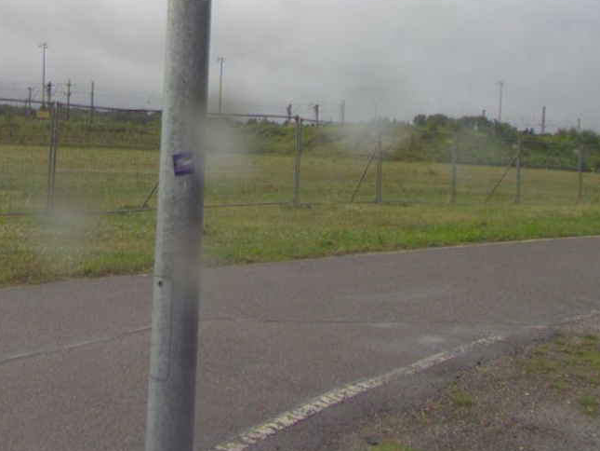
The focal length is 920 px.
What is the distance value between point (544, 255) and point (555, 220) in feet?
20.2

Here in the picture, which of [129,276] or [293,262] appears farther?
[293,262]

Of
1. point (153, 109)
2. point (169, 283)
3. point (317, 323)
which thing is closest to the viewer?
point (317, 323)

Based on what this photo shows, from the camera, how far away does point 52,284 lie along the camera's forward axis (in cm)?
811

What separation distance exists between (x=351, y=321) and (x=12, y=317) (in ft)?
9.34

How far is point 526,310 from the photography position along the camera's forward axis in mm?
9385

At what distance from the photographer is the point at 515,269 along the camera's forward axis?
12380 millimetres

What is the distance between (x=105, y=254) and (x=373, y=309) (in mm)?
3006

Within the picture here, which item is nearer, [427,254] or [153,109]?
[427,254]

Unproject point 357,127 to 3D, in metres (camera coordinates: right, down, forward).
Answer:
(1.27, -2.24, 22.62)

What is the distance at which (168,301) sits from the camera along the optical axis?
25.9ft

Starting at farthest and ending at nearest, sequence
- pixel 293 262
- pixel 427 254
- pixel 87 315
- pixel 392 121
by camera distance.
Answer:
pixel 392 121, pixel 427 254, pixel 293 262, pixel 87 315

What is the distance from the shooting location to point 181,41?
3.15m

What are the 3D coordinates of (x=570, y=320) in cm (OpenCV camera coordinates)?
(239, 82, 931)

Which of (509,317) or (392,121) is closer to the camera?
(509,317)

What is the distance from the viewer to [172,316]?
7.31 m

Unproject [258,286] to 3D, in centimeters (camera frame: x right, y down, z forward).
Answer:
(-43, 57, 911)

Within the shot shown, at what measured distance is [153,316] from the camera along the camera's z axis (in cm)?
720

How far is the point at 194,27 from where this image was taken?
318 cm

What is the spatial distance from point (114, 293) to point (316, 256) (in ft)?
13.7

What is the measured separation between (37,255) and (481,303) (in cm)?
442

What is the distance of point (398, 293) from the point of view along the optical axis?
9587 mm

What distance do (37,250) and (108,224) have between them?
12.4 ft
